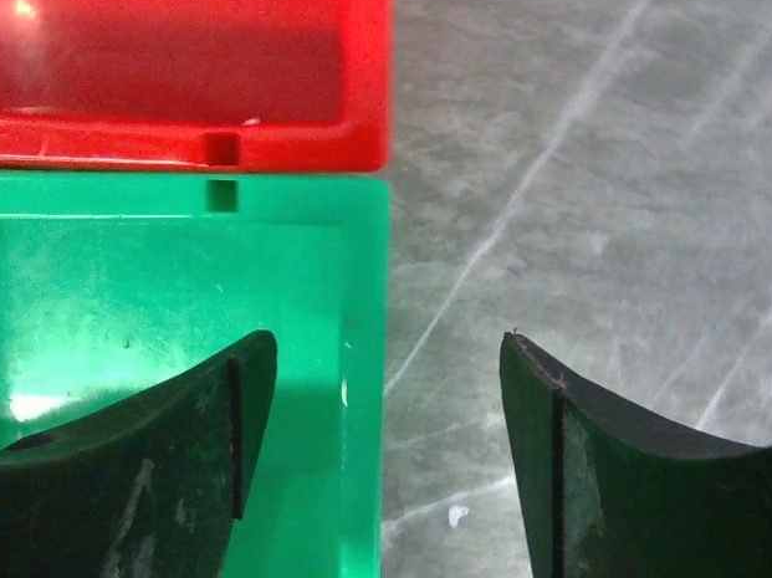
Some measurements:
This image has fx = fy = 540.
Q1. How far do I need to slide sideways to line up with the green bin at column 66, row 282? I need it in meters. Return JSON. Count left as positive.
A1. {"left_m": 0.114}

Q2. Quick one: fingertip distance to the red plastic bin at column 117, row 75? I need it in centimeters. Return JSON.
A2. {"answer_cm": 13.0}

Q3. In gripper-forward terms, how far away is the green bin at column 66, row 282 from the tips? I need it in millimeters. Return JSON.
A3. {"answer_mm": 37}

